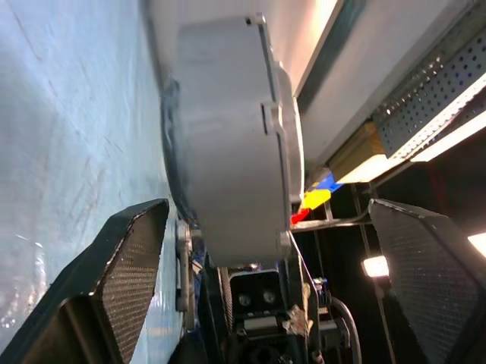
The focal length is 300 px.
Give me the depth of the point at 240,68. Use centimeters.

8.1 centimeters.

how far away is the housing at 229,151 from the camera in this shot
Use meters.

Depth: 0.077 meters.

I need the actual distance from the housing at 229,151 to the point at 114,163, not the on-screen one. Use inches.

~9.6 inches

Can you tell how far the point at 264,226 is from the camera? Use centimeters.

8.6 centimeters or so.

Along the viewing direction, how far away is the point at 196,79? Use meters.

It's about 0.081 meters away.

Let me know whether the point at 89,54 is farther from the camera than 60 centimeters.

nope

